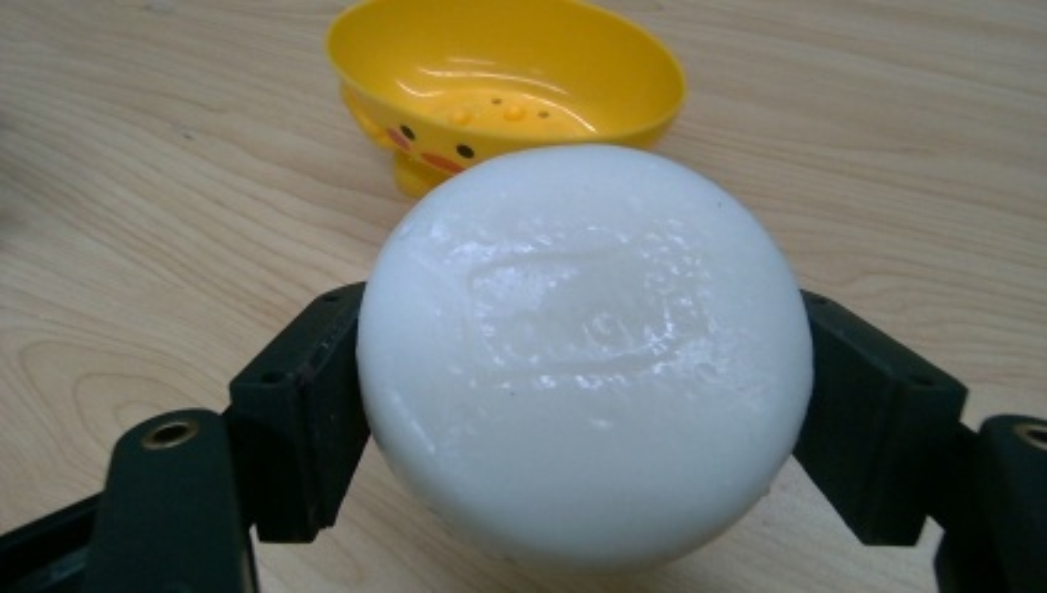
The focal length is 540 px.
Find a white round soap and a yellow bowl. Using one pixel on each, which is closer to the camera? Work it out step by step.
White round soap: at (588, 344), depth ≈ 7.2 cm
Yellow bowl: at (507, 80), depth ≈ 21.3 cm
Compare the depths: 7.2 < 21.3
Closer to the camera: white round soap
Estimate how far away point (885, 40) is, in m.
0.256
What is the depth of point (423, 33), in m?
0.211
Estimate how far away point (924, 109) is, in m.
0.228
